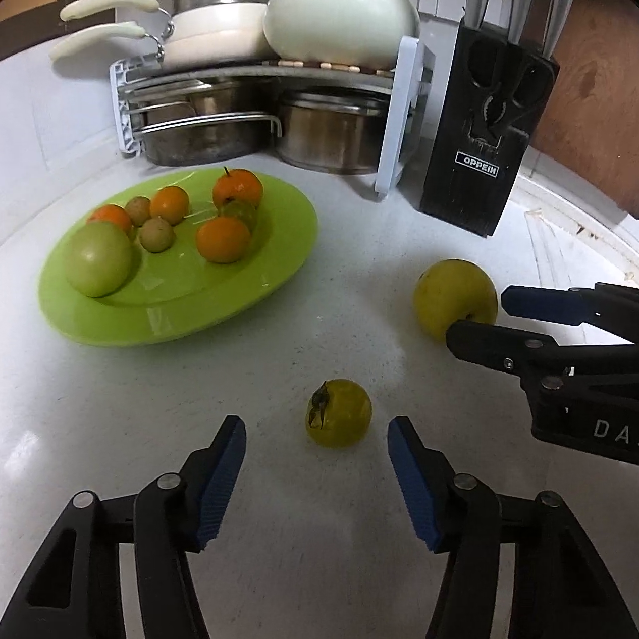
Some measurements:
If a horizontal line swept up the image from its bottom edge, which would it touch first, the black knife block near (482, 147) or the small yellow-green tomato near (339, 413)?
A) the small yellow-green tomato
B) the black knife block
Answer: A) the small yellow-green tomato
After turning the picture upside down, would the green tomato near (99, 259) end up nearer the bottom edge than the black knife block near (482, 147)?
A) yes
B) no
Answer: B) no
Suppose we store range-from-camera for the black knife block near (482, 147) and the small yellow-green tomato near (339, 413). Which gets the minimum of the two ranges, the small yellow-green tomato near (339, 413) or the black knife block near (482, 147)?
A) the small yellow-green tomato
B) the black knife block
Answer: A) the small yellow-green tomato
